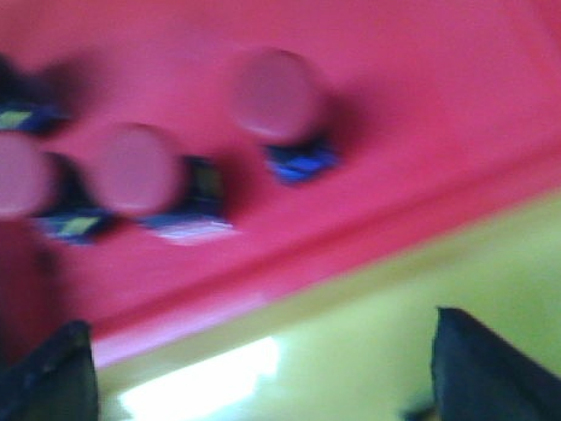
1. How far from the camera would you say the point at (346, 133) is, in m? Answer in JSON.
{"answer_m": 0.302}
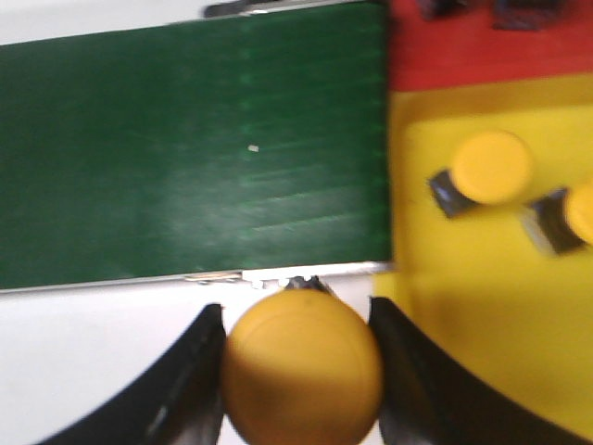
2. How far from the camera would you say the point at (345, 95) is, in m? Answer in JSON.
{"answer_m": 0.249}
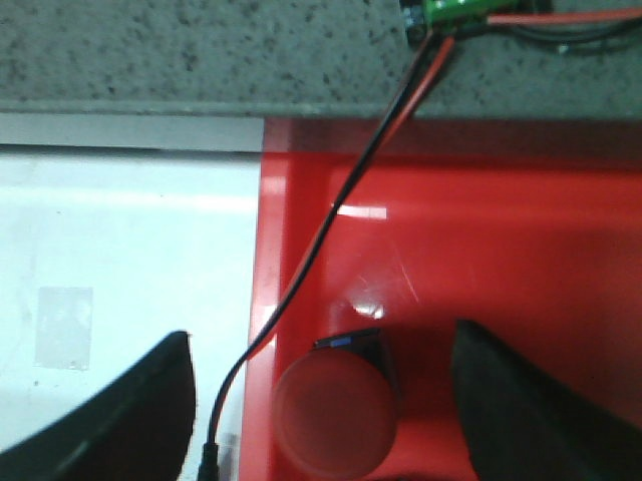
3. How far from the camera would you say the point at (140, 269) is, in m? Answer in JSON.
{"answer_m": 0.246}
